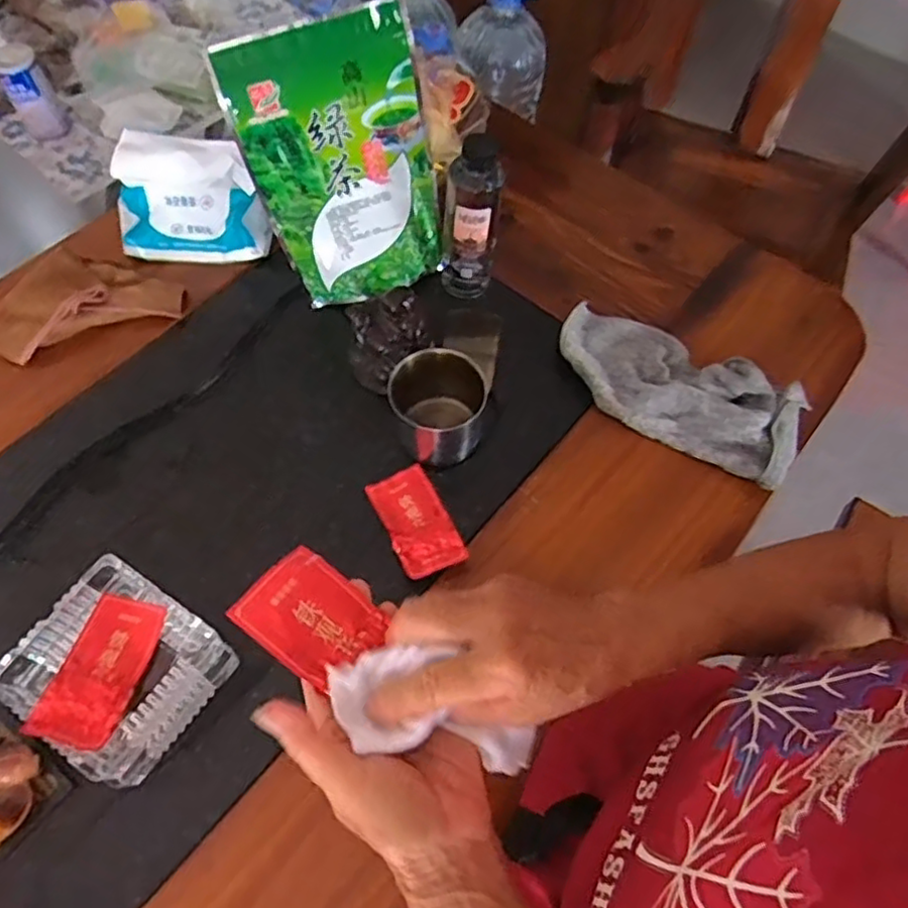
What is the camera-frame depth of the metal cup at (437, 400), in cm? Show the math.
Edge pixels: (437, 347), (437, 468)
Physical size across the line of sight ≈ 11.4 cm
Apparent size = 468 - 347 = 121 px
Focal length ≈ 660 px
Distance from the camera = focal length · physical size / apparent size = 660 · 11.4 / 121 = 62.2 cm
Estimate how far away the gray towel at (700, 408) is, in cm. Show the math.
Edge pixels: (558, 338), (797, 442)
Physical size across the line of sight ≈ 26.1 cm
Apparent size = √((797 - 558)² + (442 - 338)²) = 261 px
Distance from the camera = focal length · physical size / apparent size = 660 · 26.1 / 261 = 66.0 cm
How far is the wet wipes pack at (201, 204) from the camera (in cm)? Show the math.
Edge pixels: (118, 215), (268, 216)
Physical size across the line of sight ≈ 16.3 cm
Apparent size = √((268 - 118)² + (216 - 215)²) = 150 px
Distance from the camera = focal length · physical size / apparent size = 660 · 16.3 / 150 = 71.7 cm
